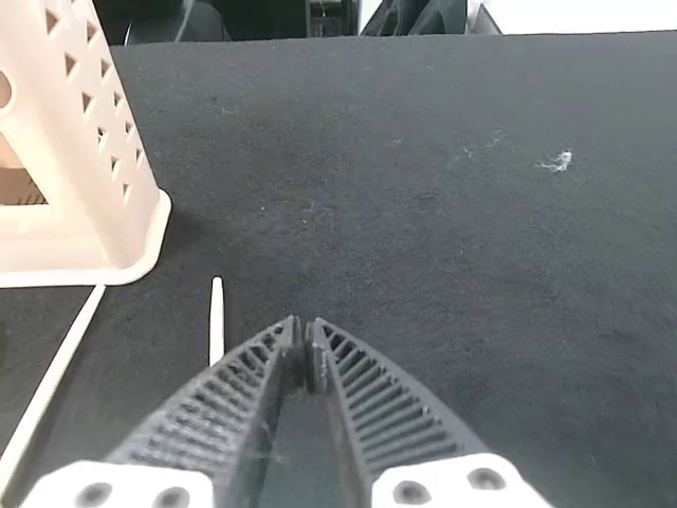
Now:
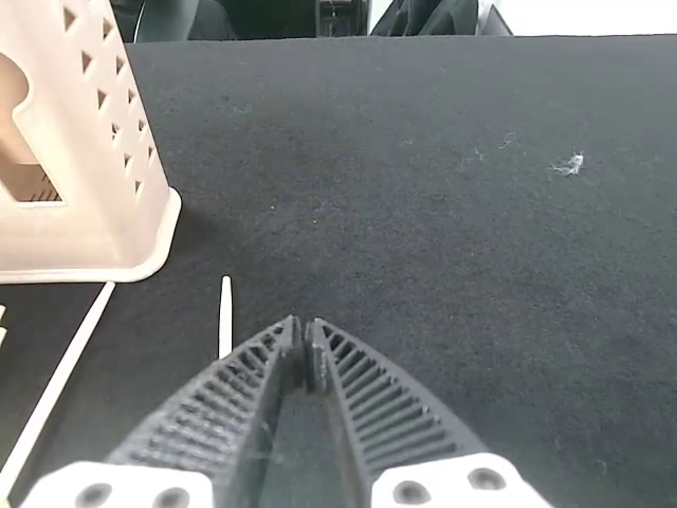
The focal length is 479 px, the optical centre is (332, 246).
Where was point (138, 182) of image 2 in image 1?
[125, 184]
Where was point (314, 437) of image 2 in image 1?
[305, 437]
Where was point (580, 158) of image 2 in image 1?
[568, 155]
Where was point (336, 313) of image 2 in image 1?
[326, 312]
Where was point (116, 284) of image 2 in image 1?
[107, 286]
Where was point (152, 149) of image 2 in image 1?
[140, 151]
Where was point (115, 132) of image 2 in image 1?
[102, 135]
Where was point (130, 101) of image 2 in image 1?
[116, 103]
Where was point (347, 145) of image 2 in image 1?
[336, 145]
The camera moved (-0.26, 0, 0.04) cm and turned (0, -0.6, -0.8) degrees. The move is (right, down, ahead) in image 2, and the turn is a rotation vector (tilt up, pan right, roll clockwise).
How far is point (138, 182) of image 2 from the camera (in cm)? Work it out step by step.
Match in image 1: (125, 184)
Lens distortion: small
Corrected for the turn = (125, 184) rotated by (0, 0.6, 0.8) degrees = (132, 181)
Disparity in x = 132 - 138 = -6 px, too small to triangulate
Depth ≈ 22.1 cm
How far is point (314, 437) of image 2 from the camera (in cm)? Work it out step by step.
Match in image 1: (305, 437)
Lens distortion: small
Corrected for the turn = (305, 437) rotated by (0, 0.6, 0.8) degrees = (307, 437)
Disparity in x = 307 - 314 = -7 px, too small to triangulate
Depth ≈ 19.5 cm
